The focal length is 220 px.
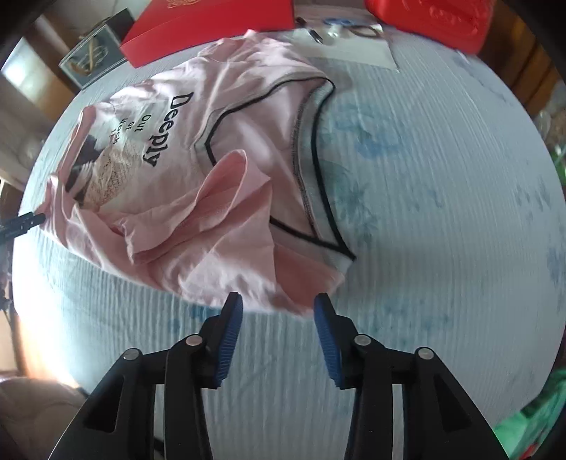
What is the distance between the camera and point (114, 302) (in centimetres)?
17.8

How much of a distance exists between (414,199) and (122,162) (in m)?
0.362

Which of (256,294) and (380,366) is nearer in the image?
(380,366)

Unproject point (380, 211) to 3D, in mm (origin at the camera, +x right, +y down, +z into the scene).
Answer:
(93, -25, 184)

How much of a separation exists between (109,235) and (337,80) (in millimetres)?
336

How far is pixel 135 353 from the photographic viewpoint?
0.063 metres

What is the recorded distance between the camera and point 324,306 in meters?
0.102

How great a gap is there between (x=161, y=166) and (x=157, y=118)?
10.3 centimetres

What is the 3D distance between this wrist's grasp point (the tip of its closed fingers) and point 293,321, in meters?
0.050

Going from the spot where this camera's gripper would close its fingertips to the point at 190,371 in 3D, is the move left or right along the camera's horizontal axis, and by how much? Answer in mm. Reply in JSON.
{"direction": "left", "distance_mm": 31}

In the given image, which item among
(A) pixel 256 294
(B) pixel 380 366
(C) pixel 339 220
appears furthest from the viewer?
(C) pixel 339 220

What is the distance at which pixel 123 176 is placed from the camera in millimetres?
223

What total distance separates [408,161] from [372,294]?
0.144 metres

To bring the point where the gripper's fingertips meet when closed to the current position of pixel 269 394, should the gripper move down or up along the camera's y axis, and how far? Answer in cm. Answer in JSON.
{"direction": "down", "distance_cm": 10.0}

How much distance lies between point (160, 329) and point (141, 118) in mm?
304

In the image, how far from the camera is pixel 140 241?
0.169m

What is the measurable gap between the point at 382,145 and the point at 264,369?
0.247m

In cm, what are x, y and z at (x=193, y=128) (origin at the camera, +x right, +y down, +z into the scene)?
(-10.5, -13.4, 22.3)

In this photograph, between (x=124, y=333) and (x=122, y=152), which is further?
(x=122, y=152)

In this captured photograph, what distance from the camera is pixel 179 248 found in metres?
0.174

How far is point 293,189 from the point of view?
0.194 meters

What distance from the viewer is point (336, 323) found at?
0.089m

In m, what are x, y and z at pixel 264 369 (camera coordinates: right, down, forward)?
(-0.013, 0.111, 0.161)

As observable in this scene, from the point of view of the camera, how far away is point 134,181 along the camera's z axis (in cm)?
21.6

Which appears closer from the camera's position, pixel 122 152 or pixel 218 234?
pixel 218 234

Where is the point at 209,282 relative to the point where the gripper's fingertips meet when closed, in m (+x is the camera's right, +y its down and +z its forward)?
(-0.053, -0.004, 0.024)

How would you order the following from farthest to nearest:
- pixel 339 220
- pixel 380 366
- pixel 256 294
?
pixel 339 220 > pixel 256 294 > pixel 380 366
